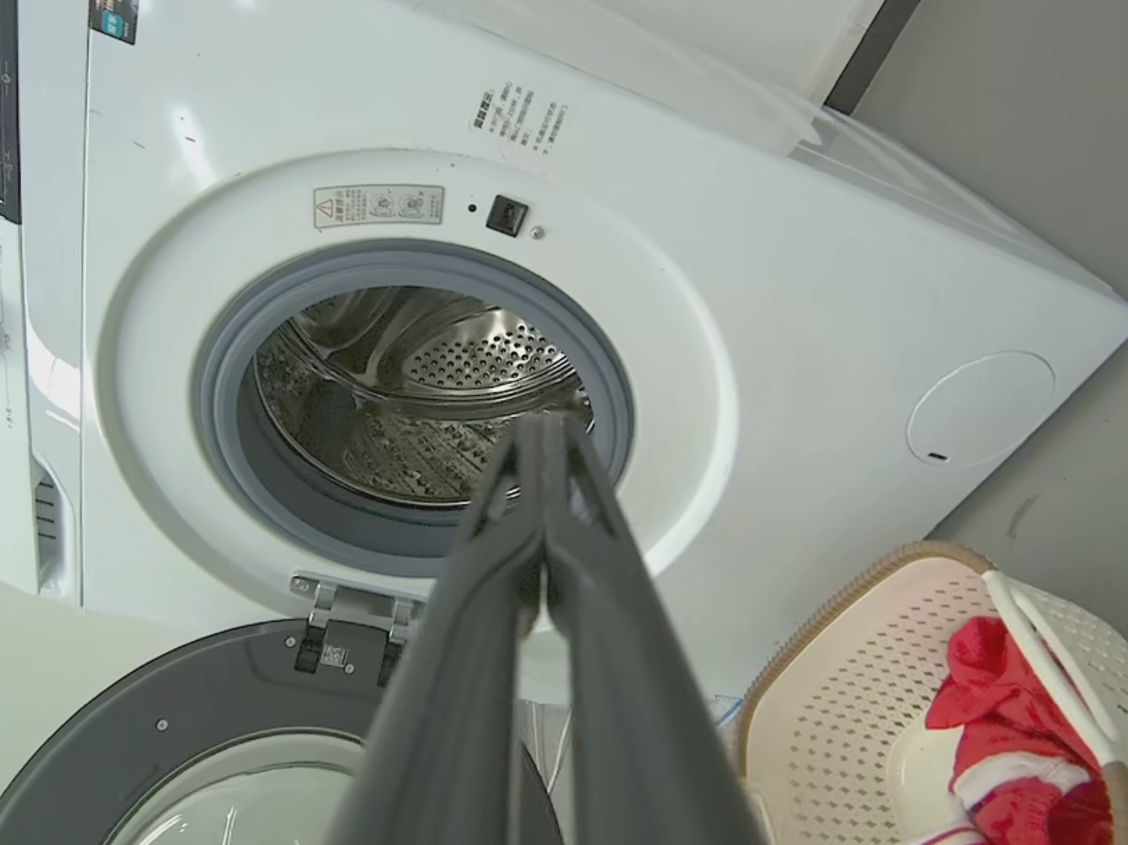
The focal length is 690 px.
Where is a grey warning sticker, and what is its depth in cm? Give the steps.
Position in the image: (344, 205)
Edges: (312, 207), (442, 203)
Apparent size = √((442 − 312)² + (207 − 203)²) = 130 px
Real size ≈ 8.2 cm
Depth = focal length × real size / apparent size = 690 × 8.2 / 130 = 43.5 cm
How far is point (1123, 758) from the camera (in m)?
0.322
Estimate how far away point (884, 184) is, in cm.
46.5
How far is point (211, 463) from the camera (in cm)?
56.5
